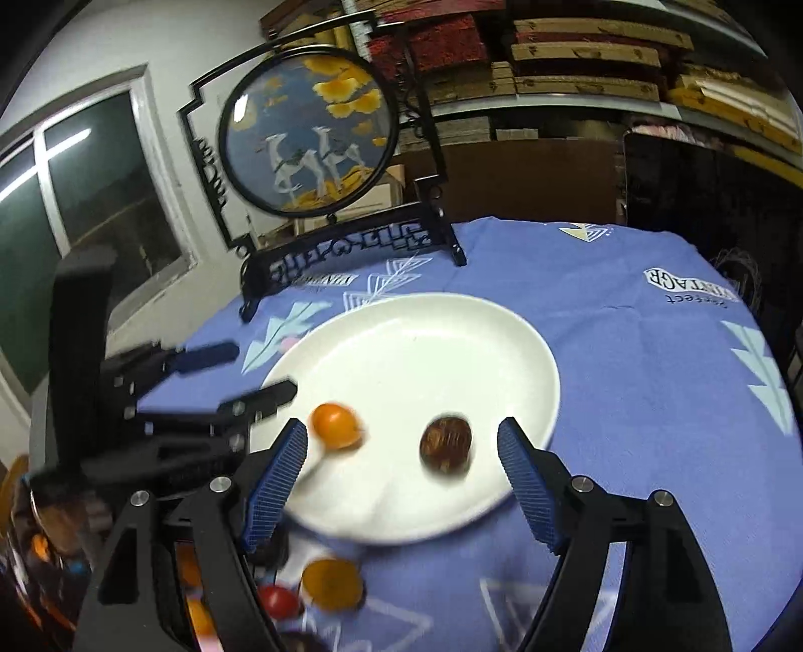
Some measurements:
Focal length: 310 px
With the gripper opened to 8.2 centimeters, will the dark brown fruit fit between the fingers? (Y/N) Answer: Y
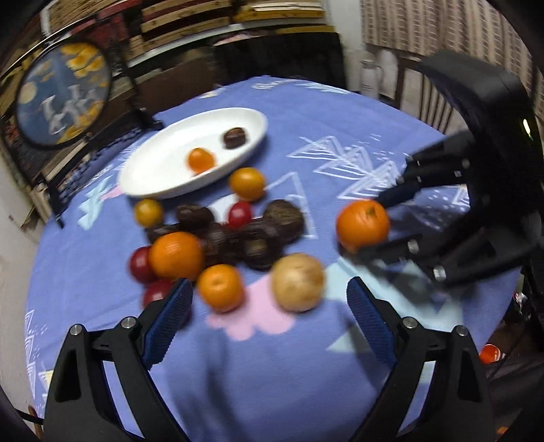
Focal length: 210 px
With the gripper opened to 1.9 centimeters, will the tan round fruit located at <298, 281> fit between the fingers? (Y/N) Answer: N
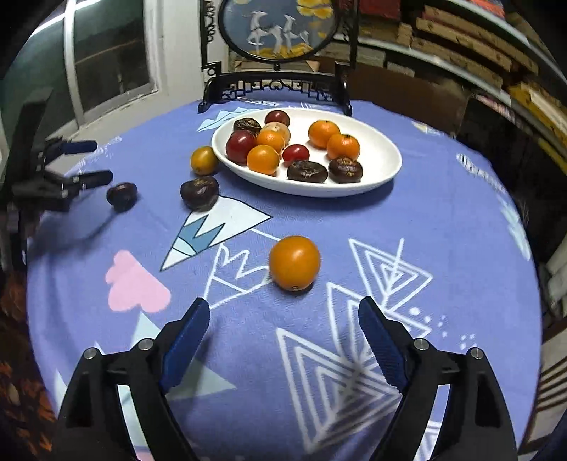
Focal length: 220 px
With the gripper opened to 8 centimeters, will the orange fruit located at <294, 262> fit between the fingers? (Y/N) Answer: Y
